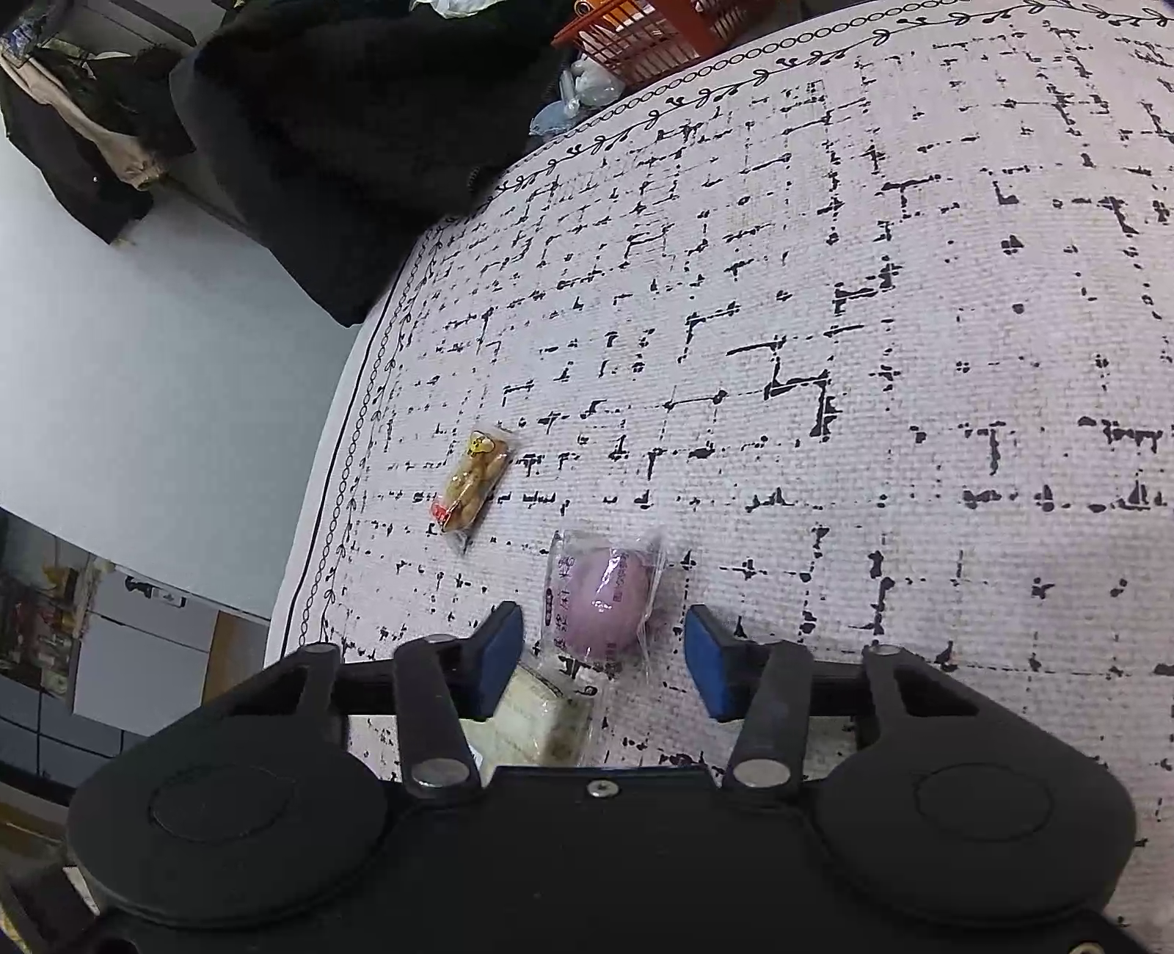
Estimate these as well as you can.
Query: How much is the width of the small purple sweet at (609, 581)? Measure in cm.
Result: Approx. 2.1 cm
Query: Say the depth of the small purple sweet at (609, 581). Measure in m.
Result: Approx. 0.153 m
